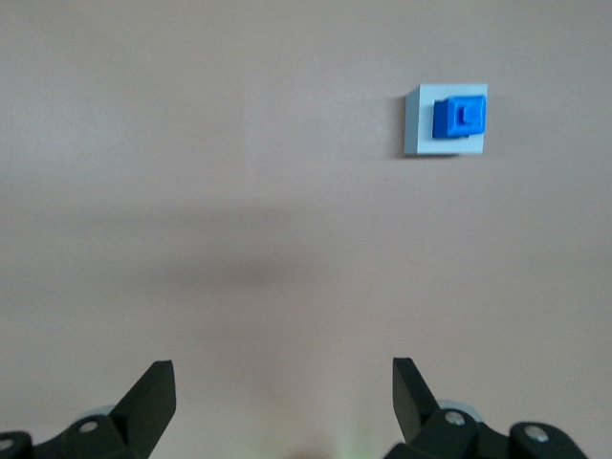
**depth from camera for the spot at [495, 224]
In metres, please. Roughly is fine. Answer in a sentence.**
The camera's distance to the spot at [495, 224] comes out to 0.60 m.

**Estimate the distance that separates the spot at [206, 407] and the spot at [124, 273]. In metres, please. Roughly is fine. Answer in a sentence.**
The Euclidean distance from the spot at [206, 407] to the spot at [124, 273] measures 0.28 m.

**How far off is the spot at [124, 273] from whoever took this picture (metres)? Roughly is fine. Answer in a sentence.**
Looking through the camera, the spot at [124, 273] is about 0.63 m away.

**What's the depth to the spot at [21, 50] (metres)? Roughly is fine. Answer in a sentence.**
The picture puts the spot at [21, 50] at a depth of 0.56 m.

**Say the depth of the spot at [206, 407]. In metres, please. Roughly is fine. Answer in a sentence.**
The distance from the camera to the spot at [206, 407] is 0.67 m.

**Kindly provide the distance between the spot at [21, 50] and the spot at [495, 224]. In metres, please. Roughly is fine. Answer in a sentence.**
The actual distance between the spot at [21, 50] and the spot at [495, 224] is close to 0.80 m.

